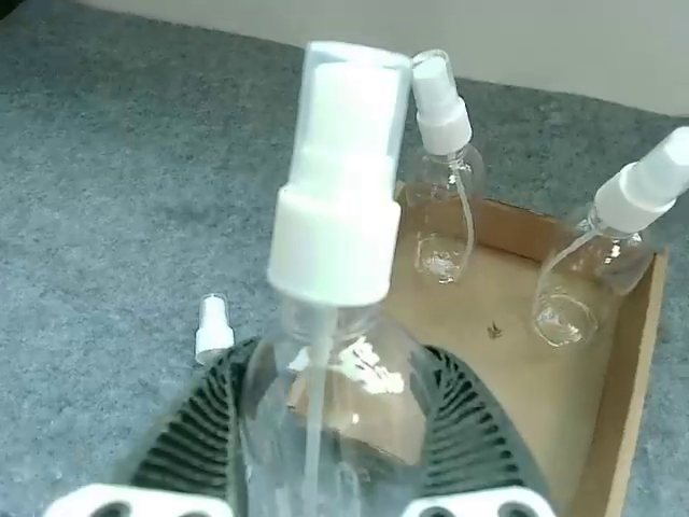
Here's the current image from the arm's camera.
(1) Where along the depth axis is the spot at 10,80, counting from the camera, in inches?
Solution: Roughly 18.4 inches
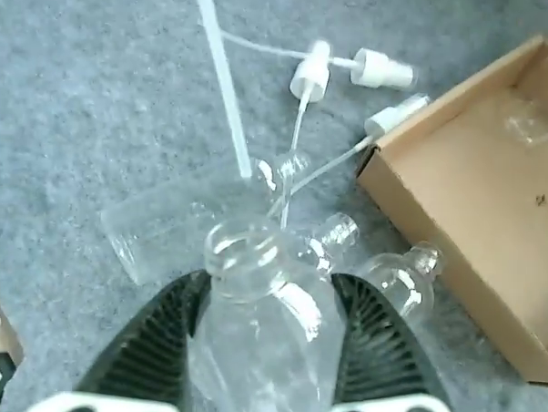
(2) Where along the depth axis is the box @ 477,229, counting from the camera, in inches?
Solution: Roughly 9.6 inches
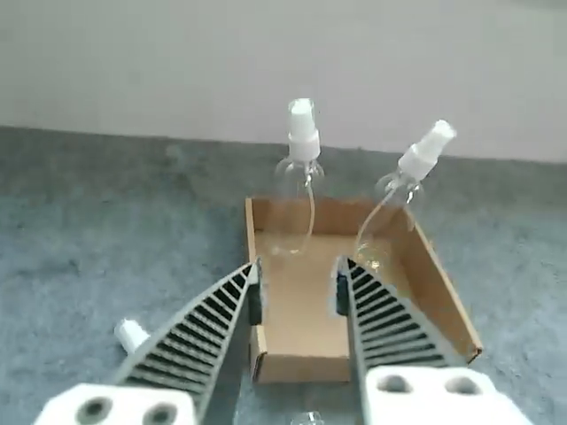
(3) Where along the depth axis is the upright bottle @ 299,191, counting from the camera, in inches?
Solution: Roughly 12.2 inches
